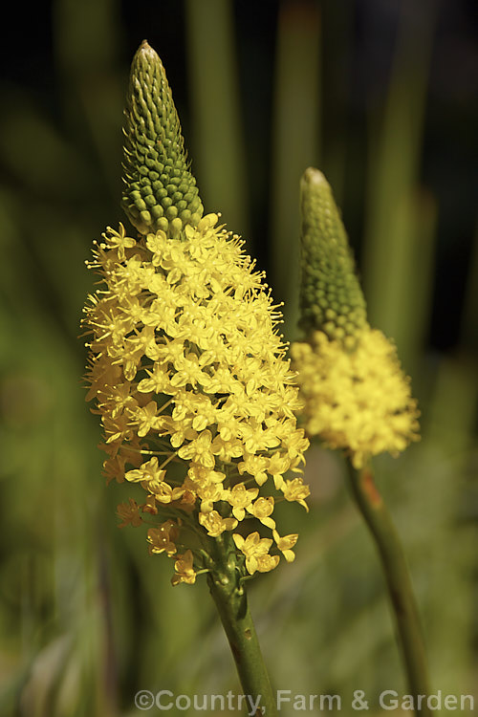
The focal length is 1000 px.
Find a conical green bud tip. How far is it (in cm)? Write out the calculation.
Position in the image: (156, 153)
Opposite edges: (142, 42), (169, 233)
Span in pixels = √((169 − 142)² + (233 − 42)²) = 193 px
Real span ≈ 4.4 cm
Depth = focal length × real span / span in pixels = 1000 × 4.4 / 193 = 22.8 cm
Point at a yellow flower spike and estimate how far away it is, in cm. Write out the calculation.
Position in the image: (186, 361)
Opposite edges: (141, 48), (232, 583)
Span in pixels = √((232 − 141)² + (583 − 48)²) = 543 px
Real span ≈ 12.5 cm
Depth = focal length × real span / span in pixels = 1000 × 12.5 / 543 = 23.0 cm
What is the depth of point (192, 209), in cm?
23.3
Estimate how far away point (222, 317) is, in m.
0.231
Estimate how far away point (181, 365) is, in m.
0.223
